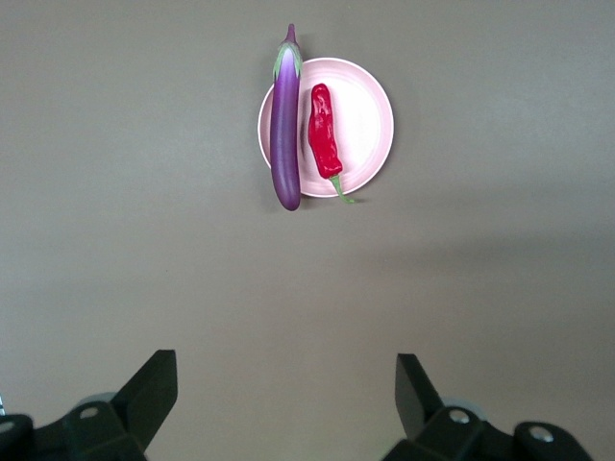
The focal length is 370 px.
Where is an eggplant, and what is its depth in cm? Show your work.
Location: (284, 133)
Edges: (284, 207), (287, 34)
Size in pixels = √((287 - 284)² + (207 - 34)²) = 173 px
True size ≈ 23.5 cm
Depth = focal length · true size / size in pixels = 370 · 23.5 / 173 = 50.3 cm
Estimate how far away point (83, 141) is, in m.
0.602
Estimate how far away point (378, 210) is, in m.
0.583
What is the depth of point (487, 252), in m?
0.580
